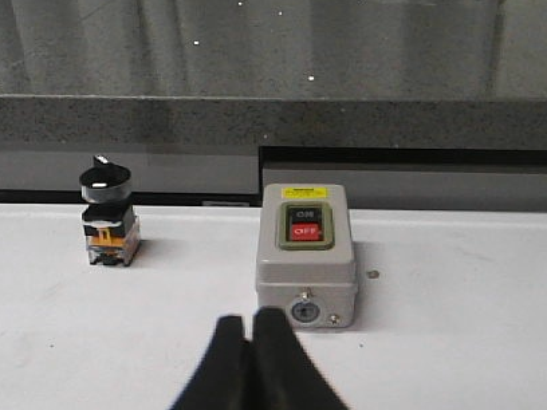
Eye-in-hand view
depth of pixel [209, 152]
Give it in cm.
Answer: 51.8 cm
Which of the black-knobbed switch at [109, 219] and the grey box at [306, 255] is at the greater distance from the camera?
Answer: the black-knobbed switch
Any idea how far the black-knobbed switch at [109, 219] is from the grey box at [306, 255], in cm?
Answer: 14.4 cm
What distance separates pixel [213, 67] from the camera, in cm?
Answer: 56.5 cm
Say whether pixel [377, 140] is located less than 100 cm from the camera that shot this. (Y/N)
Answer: Y
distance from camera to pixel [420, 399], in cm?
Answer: 35.1 cm
